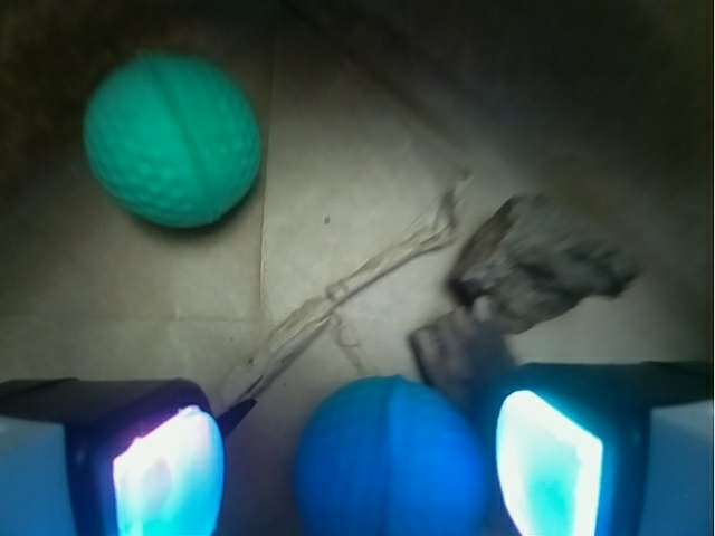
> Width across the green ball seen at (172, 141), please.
Around 0.038 m
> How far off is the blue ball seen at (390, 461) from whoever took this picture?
Around 0.064 m
